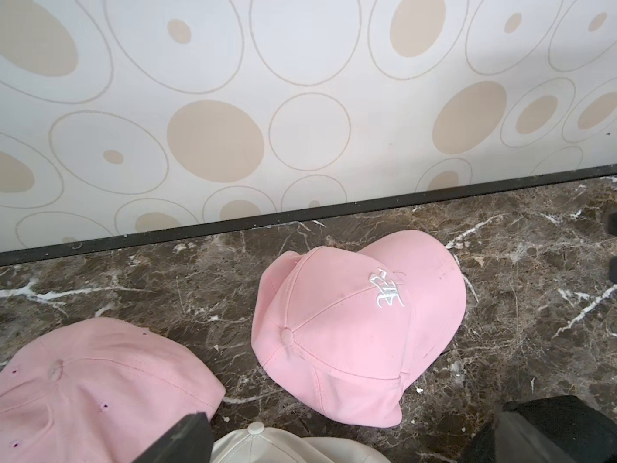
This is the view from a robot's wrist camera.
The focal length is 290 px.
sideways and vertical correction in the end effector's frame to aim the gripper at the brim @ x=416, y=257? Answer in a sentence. It's 8.1 centimeters to the right and 7.2 centimeters down in the gripper's frame.
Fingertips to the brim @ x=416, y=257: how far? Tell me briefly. I estimate 28.4 centimeters.
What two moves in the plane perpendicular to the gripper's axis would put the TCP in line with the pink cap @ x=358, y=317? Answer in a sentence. It's 0.7 centimeters to the right and 7.8 centimeters down in the gripper's frame.
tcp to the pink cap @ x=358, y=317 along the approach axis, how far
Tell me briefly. Around 15.7 centimeters forward.
